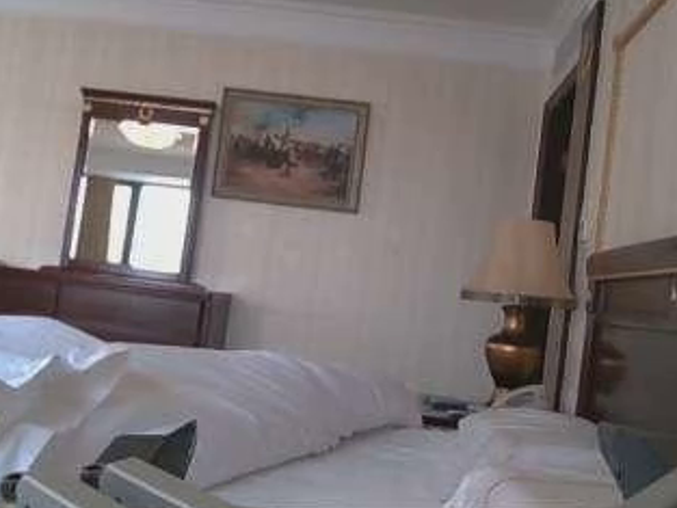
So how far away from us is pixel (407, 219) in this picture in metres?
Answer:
4.48 m
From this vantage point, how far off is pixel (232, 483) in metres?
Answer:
1.59 m
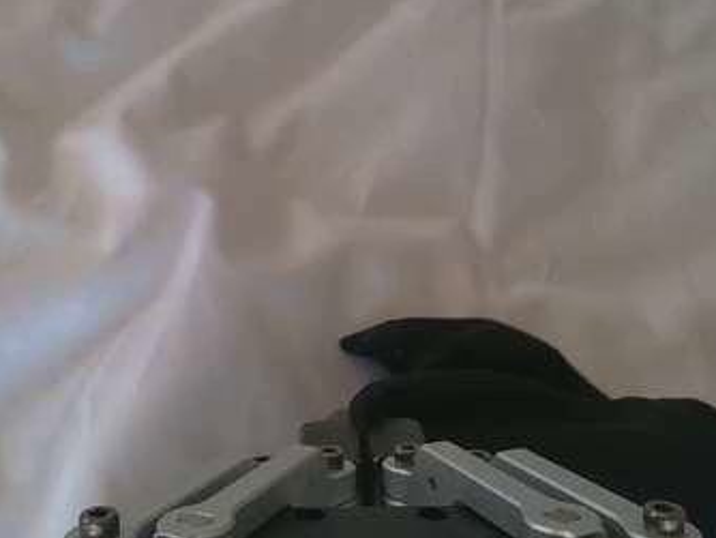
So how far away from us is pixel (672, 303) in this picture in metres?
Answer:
0.43 m
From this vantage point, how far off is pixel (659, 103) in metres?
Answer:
0.56 m
